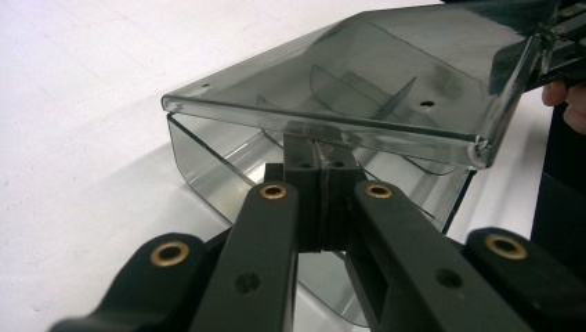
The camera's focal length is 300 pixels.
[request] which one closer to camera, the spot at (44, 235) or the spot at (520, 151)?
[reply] the spot at (44, 235)
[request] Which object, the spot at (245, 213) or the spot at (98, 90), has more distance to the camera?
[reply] the spot at (98, 90)
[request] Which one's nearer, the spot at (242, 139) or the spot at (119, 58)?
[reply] the spot at (242, 139)
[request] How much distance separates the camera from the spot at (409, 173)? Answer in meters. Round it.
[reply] 0.20 metres
